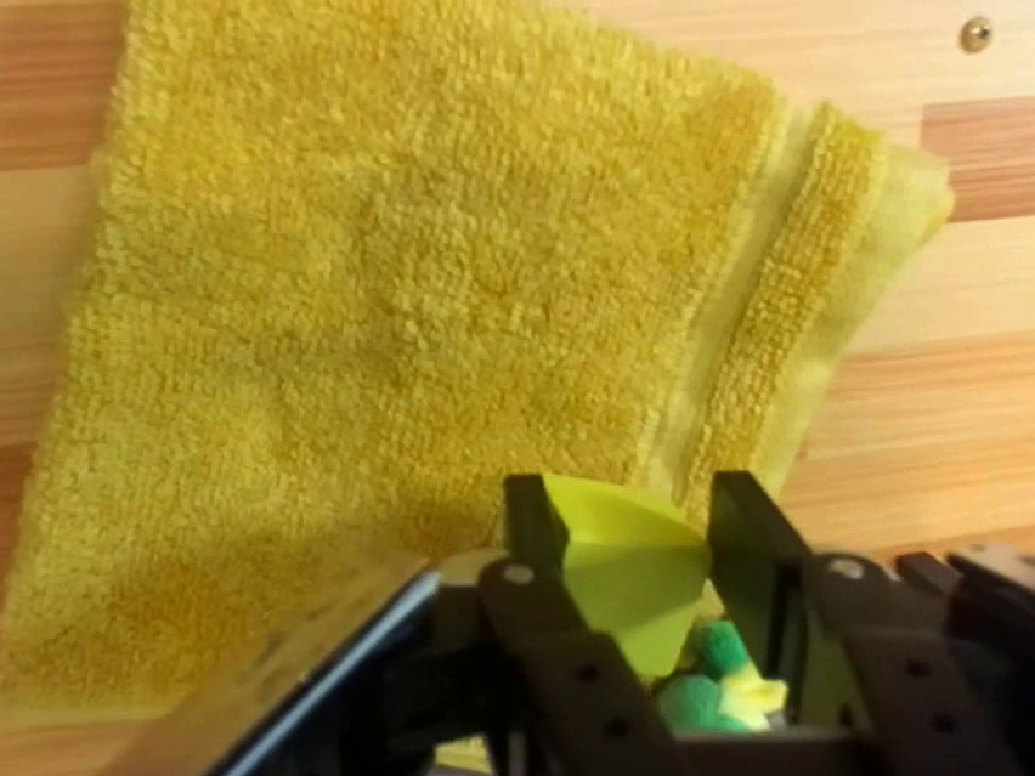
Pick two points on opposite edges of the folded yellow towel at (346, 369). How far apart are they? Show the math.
True size ≈ 16.8 cm
Edges: (74, 312), (793, 463)
Apparent size = √((793 - 74)² + (463 - 312)²) = 735 px
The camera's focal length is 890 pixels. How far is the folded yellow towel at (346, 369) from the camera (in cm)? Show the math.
Depth = focal length × true size / apparent size = 890 × 16.8 / 735 = 20.3 cm
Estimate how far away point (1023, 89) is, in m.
0.212
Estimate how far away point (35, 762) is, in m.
0.227
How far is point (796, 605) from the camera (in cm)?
12.8
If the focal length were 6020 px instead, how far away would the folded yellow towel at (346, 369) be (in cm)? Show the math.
Depth = focal length × true size / apparent size = 6020 × 16.8 / 735 = 137.6 cm
